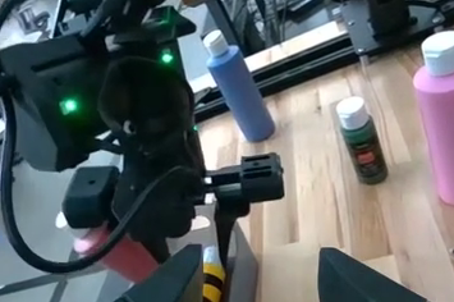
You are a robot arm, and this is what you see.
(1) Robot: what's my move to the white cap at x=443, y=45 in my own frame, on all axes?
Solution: 149 mm to the right, 60 mm up and 226 mm forward
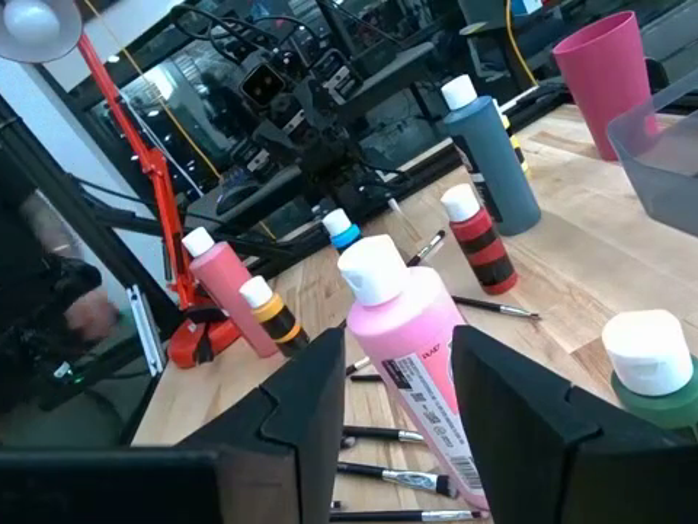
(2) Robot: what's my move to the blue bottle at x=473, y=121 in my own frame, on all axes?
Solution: 95 mm to the right, 25 mm up and 364 mm forward
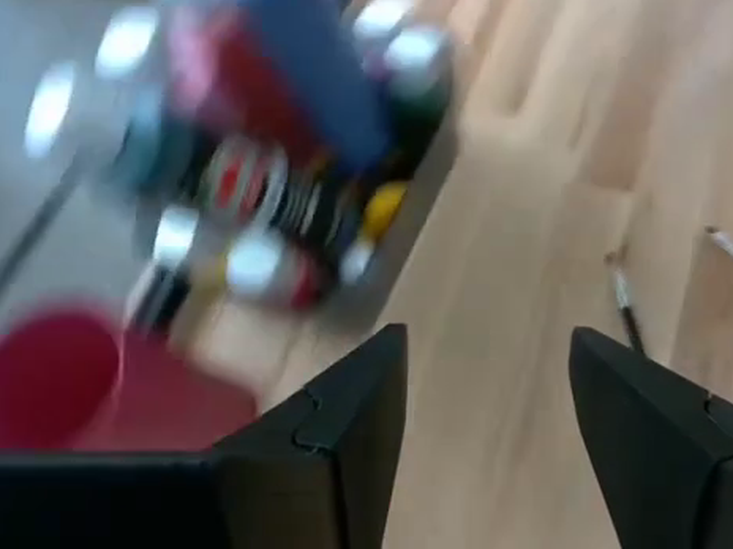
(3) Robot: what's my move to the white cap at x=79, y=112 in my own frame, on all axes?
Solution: 142 mm to the left, 46 mm up and 96 mm forward
